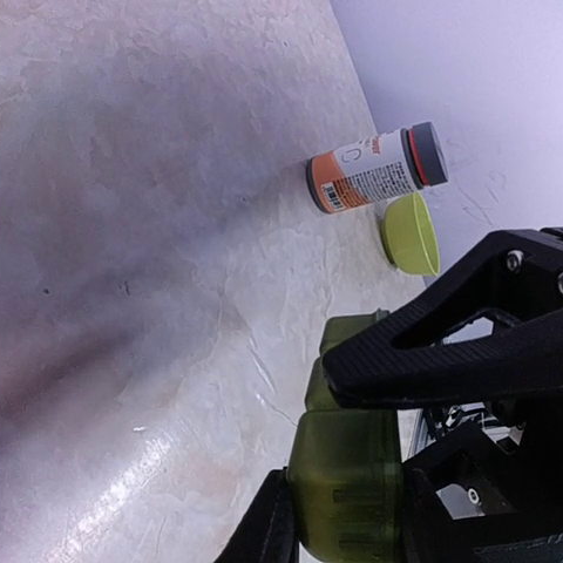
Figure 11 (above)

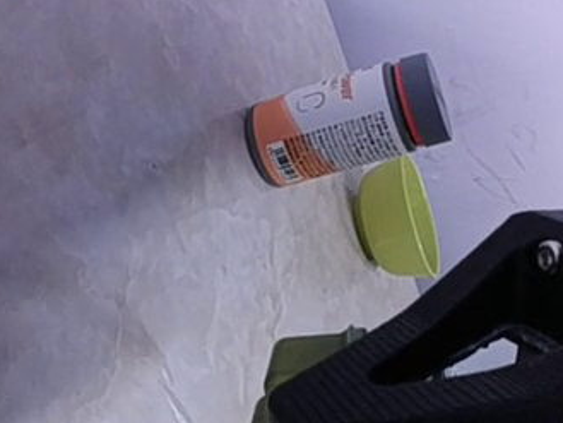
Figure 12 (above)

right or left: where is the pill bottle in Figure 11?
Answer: Right
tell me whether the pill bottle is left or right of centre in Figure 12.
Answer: Right
